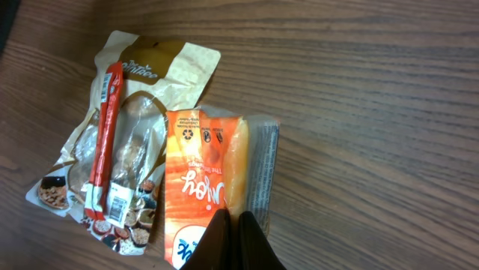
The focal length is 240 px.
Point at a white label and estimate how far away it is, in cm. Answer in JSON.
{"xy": [120, 193], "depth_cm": 23.3}
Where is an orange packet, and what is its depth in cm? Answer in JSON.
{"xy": [206, 143], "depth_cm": 10.3}
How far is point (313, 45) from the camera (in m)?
0.22
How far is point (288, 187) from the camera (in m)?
0.21
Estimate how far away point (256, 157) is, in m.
0.10
